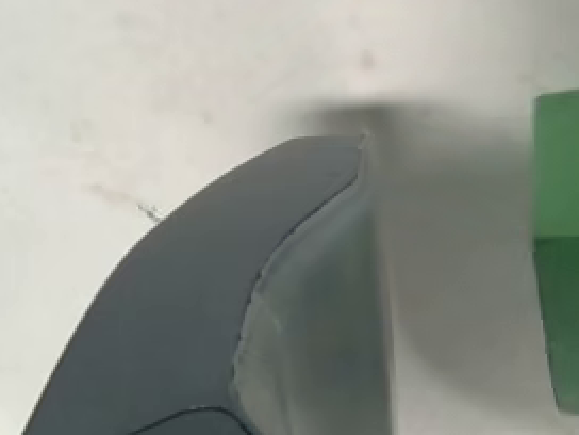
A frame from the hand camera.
Operator: Camera distance of pixel (465, 205) (cm)?
Robot: Its depth is about 16.2cm.
Operator: What distance separates pixel (88, 158) from the camera (cm)?
Robot: Estimated at 17.8cm.
Operator: hey which is further back, pixel (24, 380) or pixel (448, 62)
Robot: Pixel (24, 380) sits farther back.
Operator: Quick check: how far is pixel (24, 380) from pixel (88, 158) (cm)?
Robot: About 8.6cm apart.
Operator: Could you estimate how far pixel (184, 109) is from the camera (cm)?
Robot: Depth: 16.4cm.
